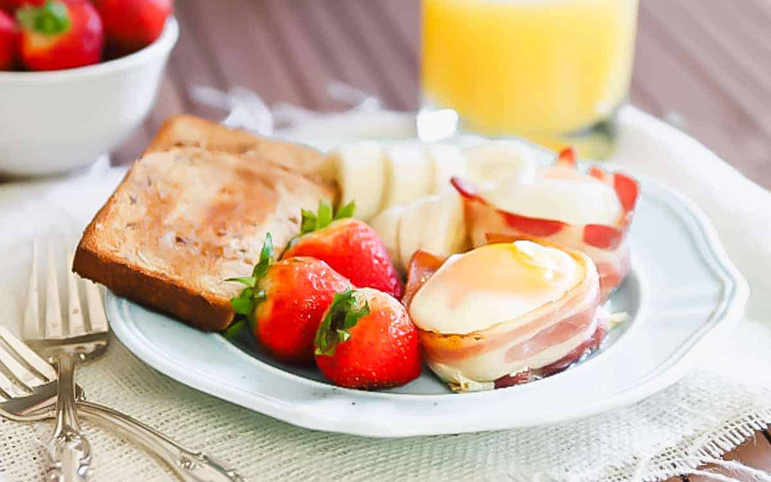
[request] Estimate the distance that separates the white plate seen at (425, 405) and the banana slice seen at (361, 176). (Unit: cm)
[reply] The distance is about 17.0 centimeters.
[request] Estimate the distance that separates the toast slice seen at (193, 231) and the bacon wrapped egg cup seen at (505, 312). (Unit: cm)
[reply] The distance is about 14.4 centimeters.
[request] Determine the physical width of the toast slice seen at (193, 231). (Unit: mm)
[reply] Around 103 millimeters, I'd say.
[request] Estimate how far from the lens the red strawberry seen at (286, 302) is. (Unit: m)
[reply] Looks like 0.621 meters.
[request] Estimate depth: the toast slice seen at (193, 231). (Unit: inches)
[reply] Its depth is about 26.6 inches.
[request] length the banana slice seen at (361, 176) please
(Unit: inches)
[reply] Around 1.3 inches, longest side.
